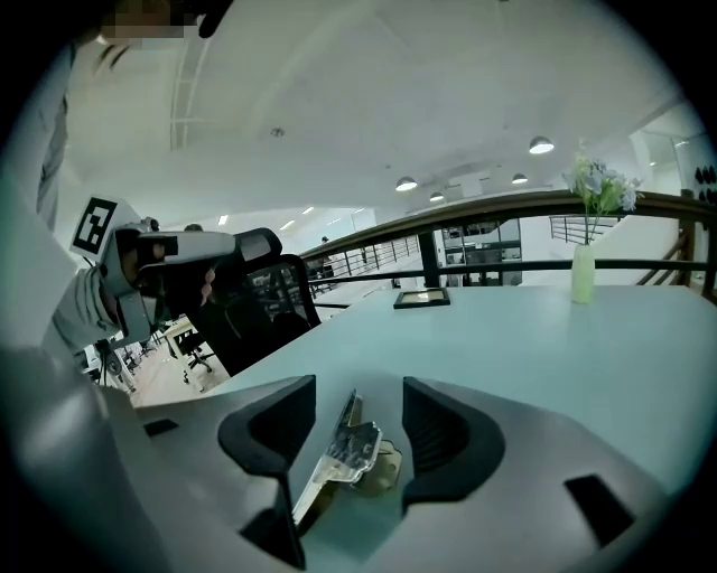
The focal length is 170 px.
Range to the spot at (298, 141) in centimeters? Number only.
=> 203.3
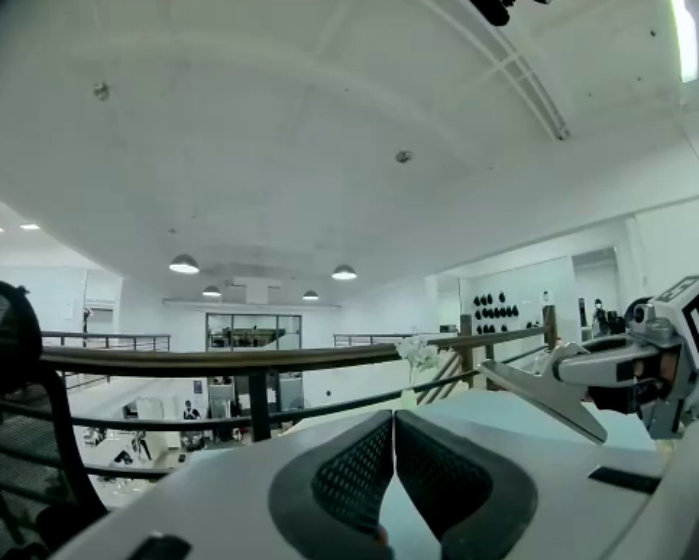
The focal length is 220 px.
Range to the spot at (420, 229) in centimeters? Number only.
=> 405.4
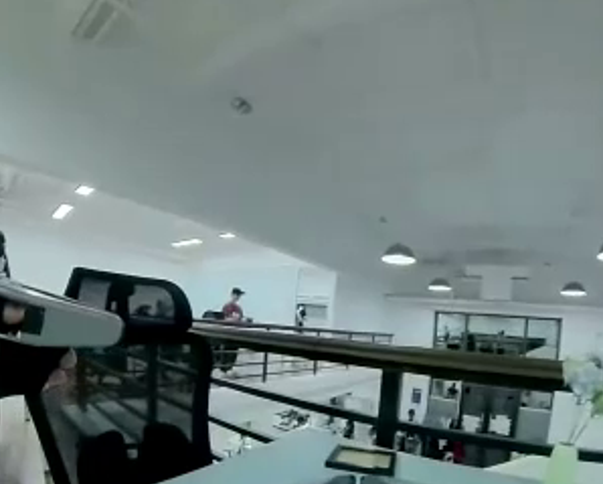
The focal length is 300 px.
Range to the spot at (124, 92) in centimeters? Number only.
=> 251.0
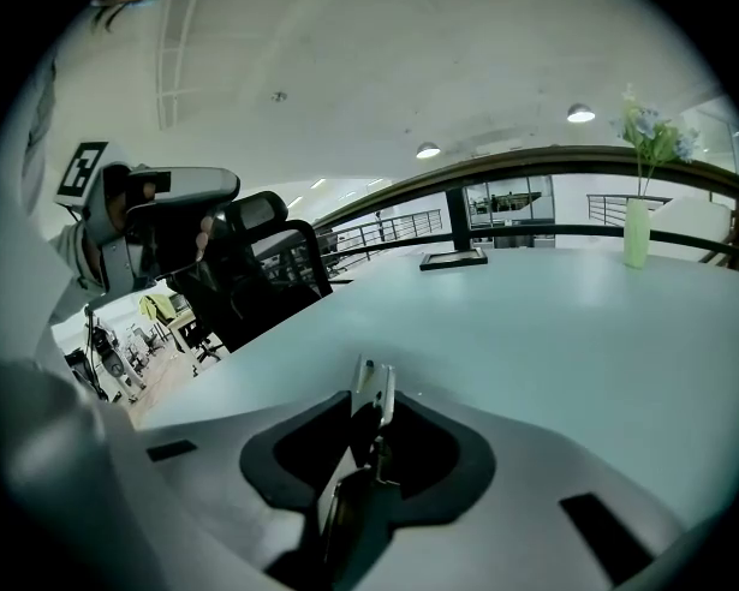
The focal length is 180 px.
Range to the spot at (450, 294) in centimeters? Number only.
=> 26.4
